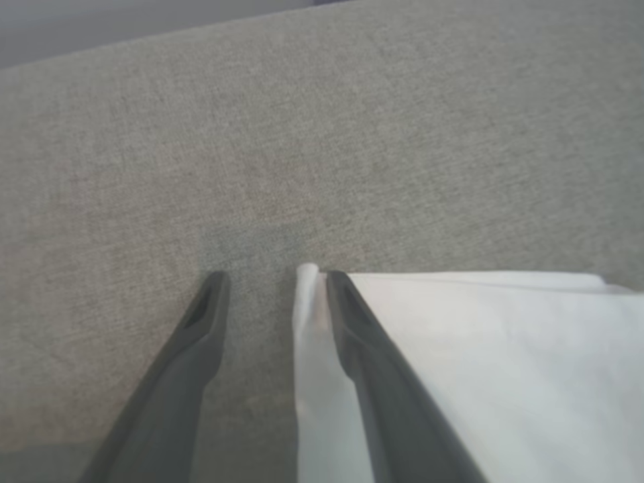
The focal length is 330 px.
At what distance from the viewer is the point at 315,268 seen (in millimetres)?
102

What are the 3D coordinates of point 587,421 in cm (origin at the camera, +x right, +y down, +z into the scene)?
(7.6, 5.2, 10.2)

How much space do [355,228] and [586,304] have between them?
0.08 m

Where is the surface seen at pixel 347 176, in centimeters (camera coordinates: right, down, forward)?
(0.8, -2.1, 11.2)

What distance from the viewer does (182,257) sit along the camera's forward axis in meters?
0.10

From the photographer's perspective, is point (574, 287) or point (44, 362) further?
point (574, 287)

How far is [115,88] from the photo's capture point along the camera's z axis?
10.5cm

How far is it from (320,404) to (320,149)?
78 millimetres

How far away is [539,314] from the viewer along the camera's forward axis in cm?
10.9

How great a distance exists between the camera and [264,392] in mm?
91

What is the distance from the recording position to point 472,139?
0.12 metres

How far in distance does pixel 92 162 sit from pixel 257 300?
0.07 meters

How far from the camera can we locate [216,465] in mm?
85

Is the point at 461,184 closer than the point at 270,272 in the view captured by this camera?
No

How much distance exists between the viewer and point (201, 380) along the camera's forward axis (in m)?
0.08

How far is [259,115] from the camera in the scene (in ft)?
0.37

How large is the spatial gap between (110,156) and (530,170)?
0.477ft

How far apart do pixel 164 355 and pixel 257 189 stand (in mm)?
55

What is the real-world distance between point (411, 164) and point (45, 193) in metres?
0.12

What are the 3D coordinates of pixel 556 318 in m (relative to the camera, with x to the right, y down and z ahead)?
(0.072, 0.024, 0.110)
